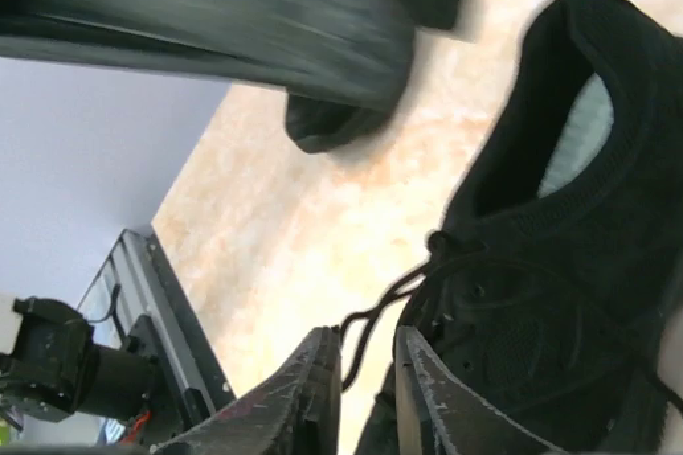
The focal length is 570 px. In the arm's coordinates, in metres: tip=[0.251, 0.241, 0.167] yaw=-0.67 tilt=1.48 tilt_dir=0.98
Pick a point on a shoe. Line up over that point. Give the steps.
Shoe: at (626, 181)
Spot straight below the gripper: (538, 421)
Error right in the picture ≈ 0.059 m
Error up in the picture ≈ 0.061 m
Picture right, in the arm's axes = (cos(yaw), sin(yaw)) = (cos(-0.67), sin(-0.67)) = (0.784, -0.621)
Picture up, in the arm's axes = (-sin(yaw), cos(yaw)) = (0.621, 0.784)
Move = error right × picture right + error up × picture up = 0.059 × (0.784, -0.621) + 0.061 × (0.621, 0.784) = (0.084, 0.011) m
Goal = tip + move = (0.251, 0.241) + (0.084, 0.011) = (0.335, 0.252) m
Distance to move = √(0.084² + 0.011²) = 0.085 m
Lined up before moving (within 0.02 m)? 0.085 ≥ 0.02, so no
